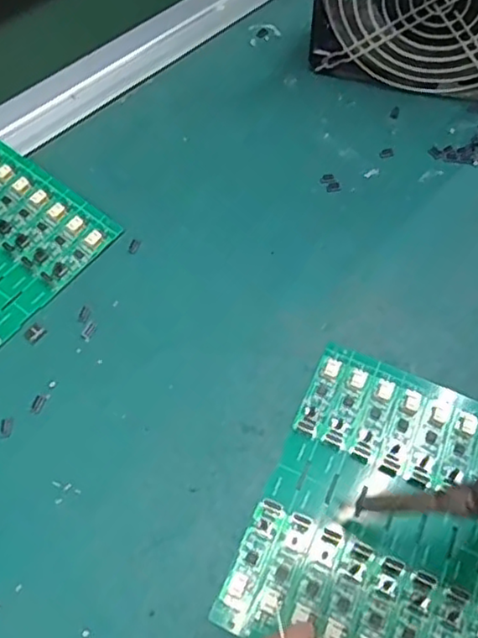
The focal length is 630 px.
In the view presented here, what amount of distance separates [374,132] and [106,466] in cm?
25.5

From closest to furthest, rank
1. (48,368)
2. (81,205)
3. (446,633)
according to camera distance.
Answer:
(446,633), (48,368), (81,205)

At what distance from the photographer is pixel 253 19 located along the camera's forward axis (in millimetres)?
443

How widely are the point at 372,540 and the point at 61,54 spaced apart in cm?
41.3

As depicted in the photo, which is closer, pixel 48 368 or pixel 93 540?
pixel 93 540

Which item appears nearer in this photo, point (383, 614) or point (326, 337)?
point (383, 614)

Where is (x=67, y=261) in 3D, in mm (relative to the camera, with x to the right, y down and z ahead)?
(-92, -33, 350)

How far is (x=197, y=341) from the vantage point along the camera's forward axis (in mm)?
336

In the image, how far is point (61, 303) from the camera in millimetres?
340

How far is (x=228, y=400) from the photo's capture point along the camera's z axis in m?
0.32

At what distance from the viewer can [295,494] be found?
29.8 cm

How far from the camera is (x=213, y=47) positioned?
0.43 metres

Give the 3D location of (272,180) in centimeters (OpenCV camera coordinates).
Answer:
(2.1, -8.6, 38.3)

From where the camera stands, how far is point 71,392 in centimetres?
32.1

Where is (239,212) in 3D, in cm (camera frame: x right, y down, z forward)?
(0.1, -6.4, 37.2)

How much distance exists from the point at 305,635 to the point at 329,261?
18.8 cm

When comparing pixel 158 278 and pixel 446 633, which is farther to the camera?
pixel 158 278

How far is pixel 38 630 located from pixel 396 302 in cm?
22.1

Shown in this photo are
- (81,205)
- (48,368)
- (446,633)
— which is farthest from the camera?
(81,205)

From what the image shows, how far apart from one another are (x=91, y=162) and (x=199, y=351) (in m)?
0.14

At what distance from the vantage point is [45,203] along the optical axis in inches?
14.29

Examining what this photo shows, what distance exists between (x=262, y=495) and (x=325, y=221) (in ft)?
0.52

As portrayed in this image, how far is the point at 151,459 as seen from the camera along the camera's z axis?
1.007 feet
